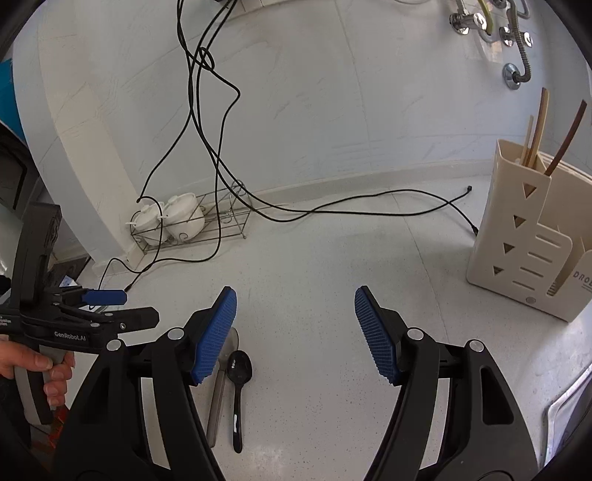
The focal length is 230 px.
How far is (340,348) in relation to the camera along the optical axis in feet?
0.758

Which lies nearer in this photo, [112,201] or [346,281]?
[346,281]

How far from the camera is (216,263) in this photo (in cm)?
40.4

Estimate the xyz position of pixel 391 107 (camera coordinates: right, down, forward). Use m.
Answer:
(0.177, -0.234, 0.342)

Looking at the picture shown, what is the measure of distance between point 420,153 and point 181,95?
1.624 ft

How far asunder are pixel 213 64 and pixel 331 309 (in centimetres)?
44.6

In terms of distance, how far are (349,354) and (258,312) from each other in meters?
0.138

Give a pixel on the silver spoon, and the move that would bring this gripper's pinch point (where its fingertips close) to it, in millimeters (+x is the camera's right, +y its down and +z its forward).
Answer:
[218,392], offset (-93, 154, 86)

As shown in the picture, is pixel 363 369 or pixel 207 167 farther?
pixel 207 167

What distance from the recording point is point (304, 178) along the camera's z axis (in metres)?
0.461

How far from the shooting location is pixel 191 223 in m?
0.446

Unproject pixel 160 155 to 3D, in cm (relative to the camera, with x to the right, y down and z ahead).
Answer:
(-31.3, -18.4, 43.9)

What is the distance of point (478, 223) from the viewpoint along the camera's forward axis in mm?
297

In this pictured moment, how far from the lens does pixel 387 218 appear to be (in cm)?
37.5

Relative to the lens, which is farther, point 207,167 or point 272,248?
point 207,167

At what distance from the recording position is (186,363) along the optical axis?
0.206 ft

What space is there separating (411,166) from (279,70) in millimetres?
317

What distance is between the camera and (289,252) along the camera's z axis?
1.235ft

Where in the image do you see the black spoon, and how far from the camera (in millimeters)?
(238, 385), 214 millimeters
